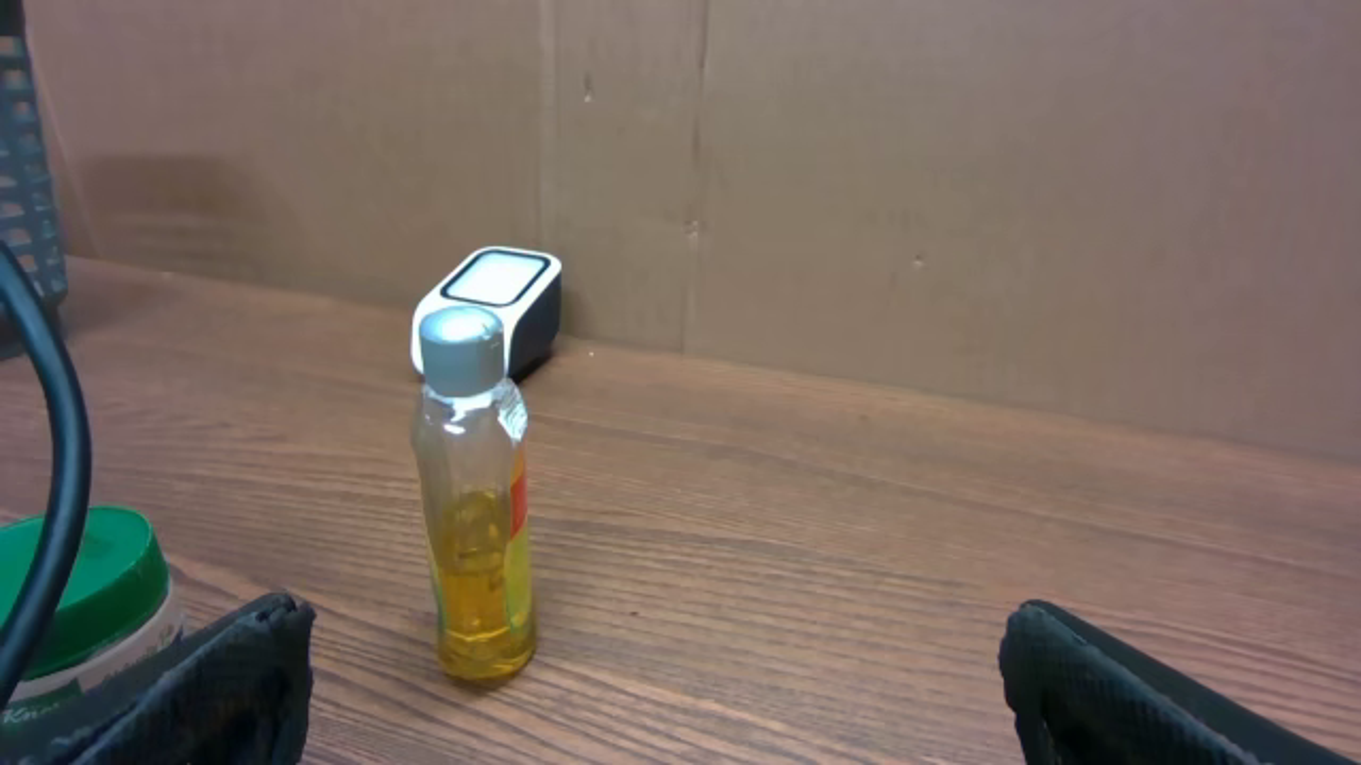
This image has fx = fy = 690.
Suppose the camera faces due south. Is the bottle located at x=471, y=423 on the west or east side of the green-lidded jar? west
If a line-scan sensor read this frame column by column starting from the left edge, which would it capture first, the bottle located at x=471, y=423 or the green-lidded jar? the green-lidded jar
